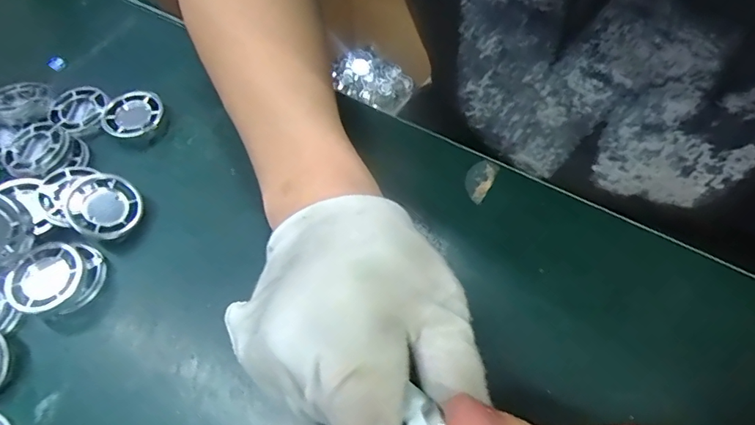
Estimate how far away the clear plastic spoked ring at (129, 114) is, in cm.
32.2
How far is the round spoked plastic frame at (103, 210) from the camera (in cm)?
28.2
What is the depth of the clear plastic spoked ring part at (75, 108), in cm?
32.6
